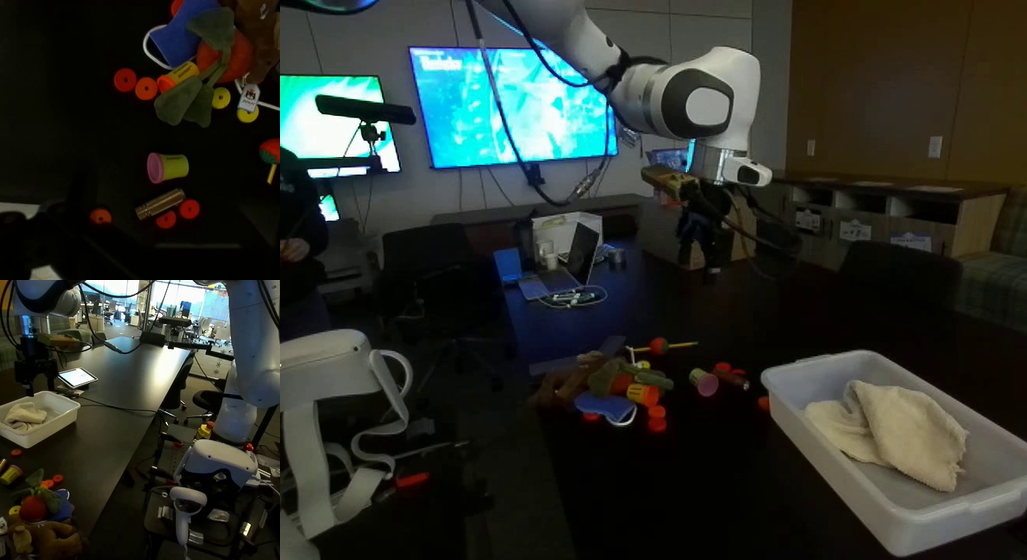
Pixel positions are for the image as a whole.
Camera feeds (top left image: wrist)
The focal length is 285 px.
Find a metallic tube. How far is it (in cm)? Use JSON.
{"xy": [159, 204], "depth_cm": 48.7}
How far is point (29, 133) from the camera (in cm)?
44.1
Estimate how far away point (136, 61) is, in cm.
43.8
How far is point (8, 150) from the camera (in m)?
0.443
